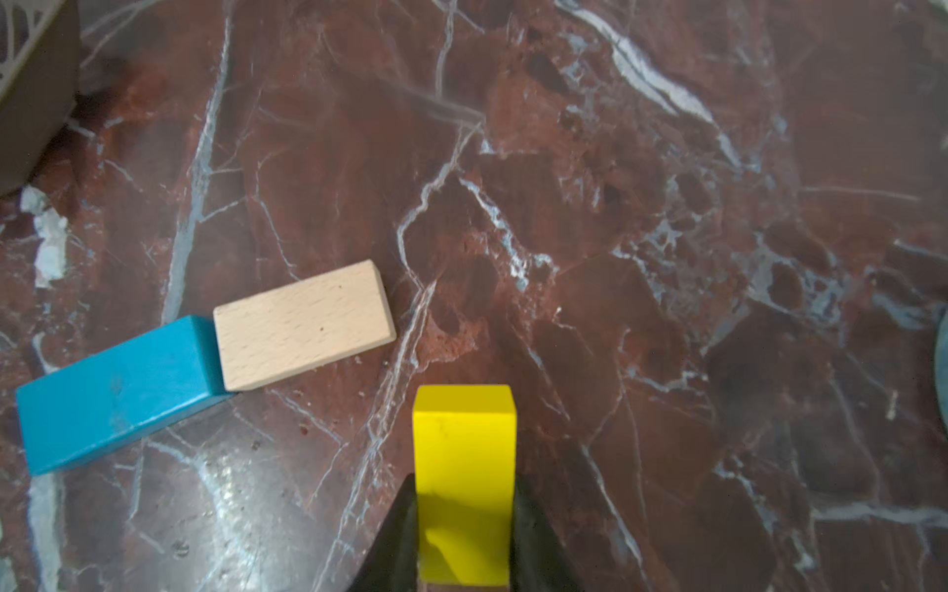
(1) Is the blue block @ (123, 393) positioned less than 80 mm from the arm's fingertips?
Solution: No.
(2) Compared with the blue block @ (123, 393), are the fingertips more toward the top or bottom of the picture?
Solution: Bottom.
